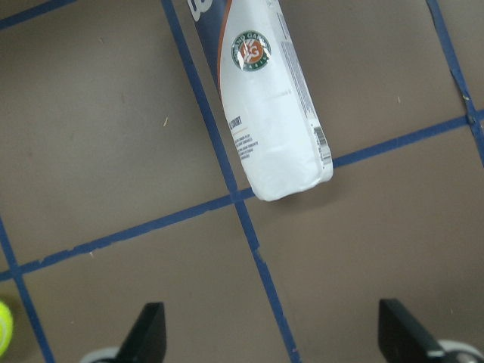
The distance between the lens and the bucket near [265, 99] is 0.30 m.
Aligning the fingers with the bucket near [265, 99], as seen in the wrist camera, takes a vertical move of 0.11 m up.
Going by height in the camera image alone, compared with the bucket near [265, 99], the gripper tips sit lower.
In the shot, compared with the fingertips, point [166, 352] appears lower.
